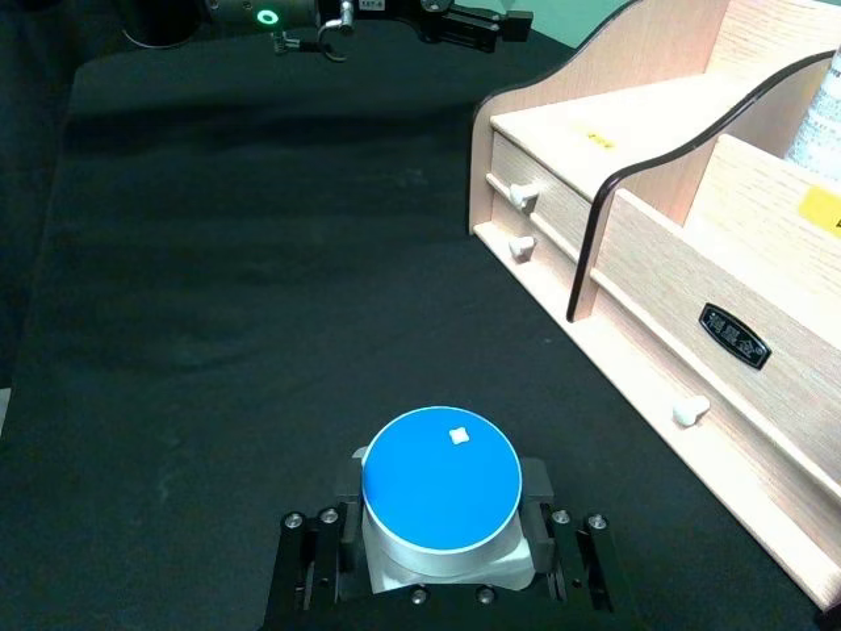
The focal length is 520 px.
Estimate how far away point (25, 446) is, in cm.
24.9
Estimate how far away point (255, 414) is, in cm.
26.0
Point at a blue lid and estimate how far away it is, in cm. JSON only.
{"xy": [442, 489], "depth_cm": 14.3}
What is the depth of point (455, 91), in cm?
56.3
